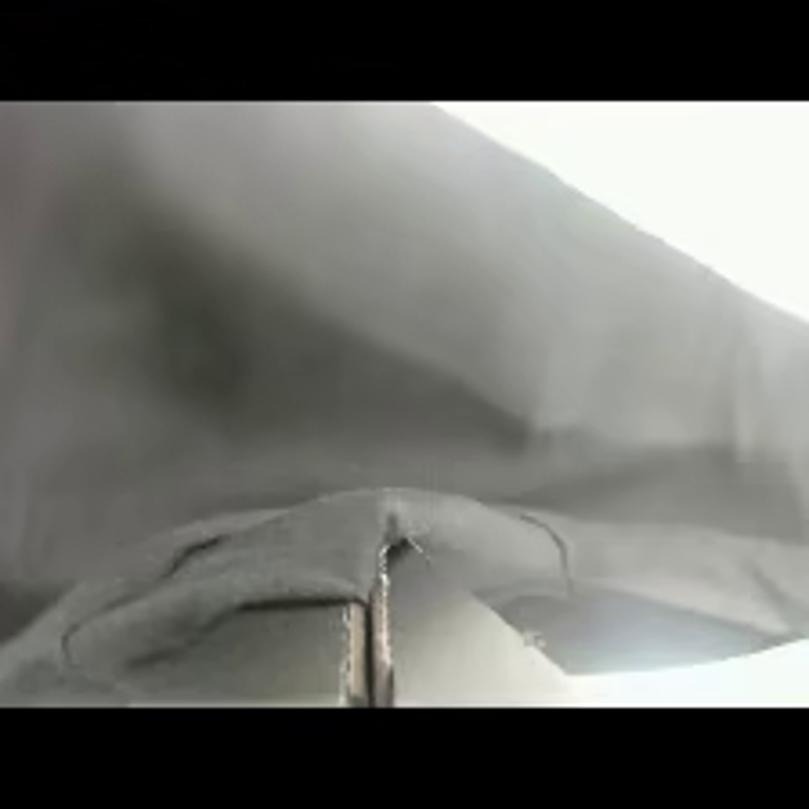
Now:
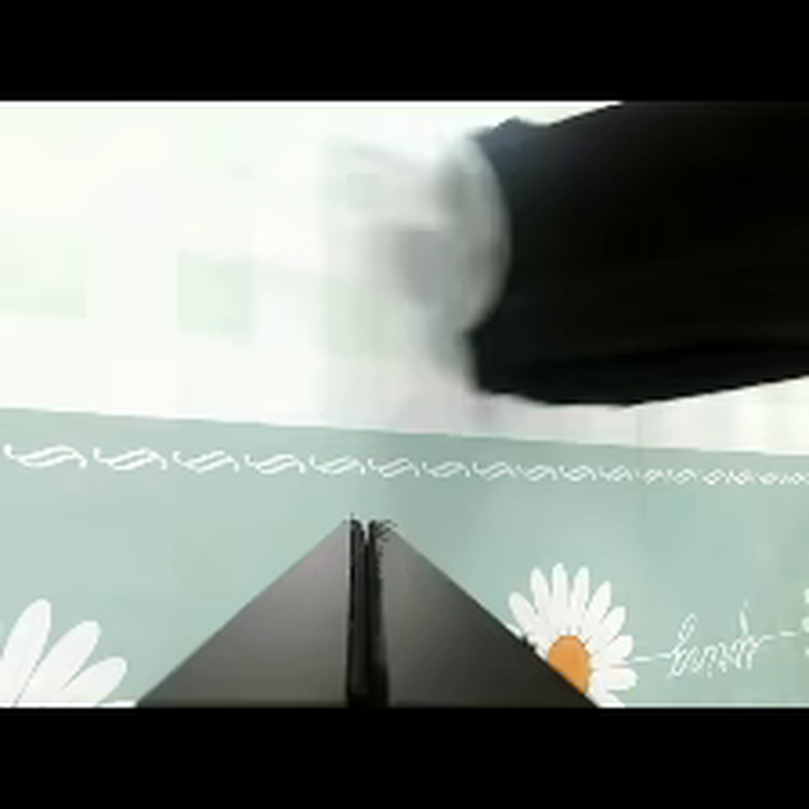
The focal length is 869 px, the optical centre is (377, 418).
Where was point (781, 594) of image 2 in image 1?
out of view
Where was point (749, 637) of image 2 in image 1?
out of view
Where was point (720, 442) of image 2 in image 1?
out of view
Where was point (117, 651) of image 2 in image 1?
out of view
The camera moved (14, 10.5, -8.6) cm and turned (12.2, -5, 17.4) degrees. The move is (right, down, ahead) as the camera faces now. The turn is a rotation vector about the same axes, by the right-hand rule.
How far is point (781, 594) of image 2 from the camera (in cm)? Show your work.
In image 1: out of view, so can't triangulate
Depth ~ 62.2 cm
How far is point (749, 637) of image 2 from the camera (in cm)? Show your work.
In image 1: out of view, so can't triangulate
Depth ~ 59.3 cm
